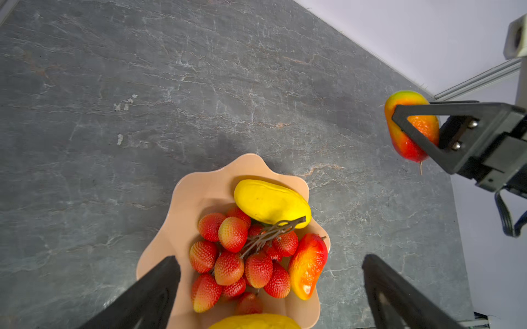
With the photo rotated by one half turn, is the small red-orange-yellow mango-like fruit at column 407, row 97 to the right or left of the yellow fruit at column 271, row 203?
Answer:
left
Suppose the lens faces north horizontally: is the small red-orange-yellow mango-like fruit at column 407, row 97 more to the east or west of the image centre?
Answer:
east
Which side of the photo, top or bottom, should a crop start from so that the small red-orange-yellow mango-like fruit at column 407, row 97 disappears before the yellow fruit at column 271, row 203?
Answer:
top
